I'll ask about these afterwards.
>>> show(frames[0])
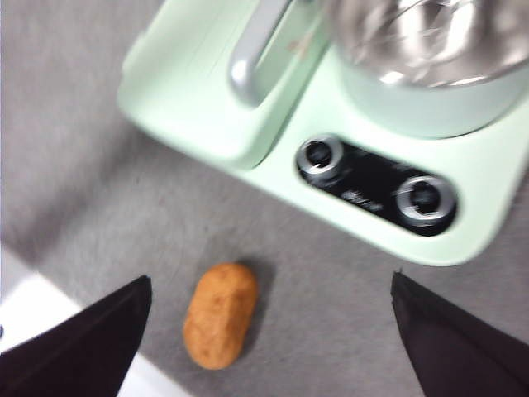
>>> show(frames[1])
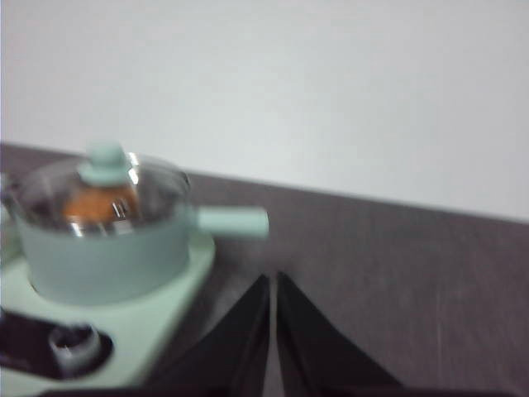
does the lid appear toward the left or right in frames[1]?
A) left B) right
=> A
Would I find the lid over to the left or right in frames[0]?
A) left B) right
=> B
